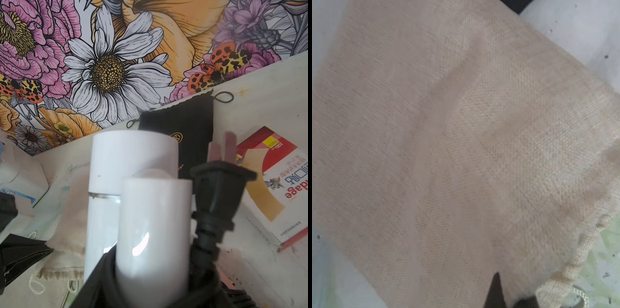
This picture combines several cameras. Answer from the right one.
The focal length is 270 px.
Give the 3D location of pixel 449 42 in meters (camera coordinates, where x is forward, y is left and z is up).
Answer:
(0.171, 0.009, 0.067)

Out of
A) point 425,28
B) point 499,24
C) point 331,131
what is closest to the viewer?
point 499,24

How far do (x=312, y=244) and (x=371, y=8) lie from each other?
0.613 ft

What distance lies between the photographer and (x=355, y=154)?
216 mm

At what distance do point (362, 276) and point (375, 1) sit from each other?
20.1 centimetres

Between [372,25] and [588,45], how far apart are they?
0.525 ft

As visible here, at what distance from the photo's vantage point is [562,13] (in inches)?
6.68

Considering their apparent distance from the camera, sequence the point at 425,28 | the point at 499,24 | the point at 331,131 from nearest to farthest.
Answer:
the point at 499,24 → the point at 425,28 → the point at 331,131

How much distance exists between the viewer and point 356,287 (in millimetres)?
239

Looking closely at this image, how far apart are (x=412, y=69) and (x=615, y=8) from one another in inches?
5.62

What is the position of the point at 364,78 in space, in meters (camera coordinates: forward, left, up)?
(0.214, 0.073, 0.054)

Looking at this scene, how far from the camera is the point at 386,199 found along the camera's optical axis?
0.645 ft

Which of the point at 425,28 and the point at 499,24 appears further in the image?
the point at 425,28

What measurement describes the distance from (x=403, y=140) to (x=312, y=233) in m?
0.127

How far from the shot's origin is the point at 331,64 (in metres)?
0.233

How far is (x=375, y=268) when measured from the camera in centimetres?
20.6

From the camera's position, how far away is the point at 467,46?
6.39 inches

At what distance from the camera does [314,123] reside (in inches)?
9.39

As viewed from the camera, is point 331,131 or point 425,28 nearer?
point 425,28

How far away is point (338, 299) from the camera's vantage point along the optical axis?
24.5 centimetres

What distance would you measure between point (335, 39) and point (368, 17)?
36mm

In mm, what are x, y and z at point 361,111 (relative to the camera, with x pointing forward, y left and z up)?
(215, 75, 31)
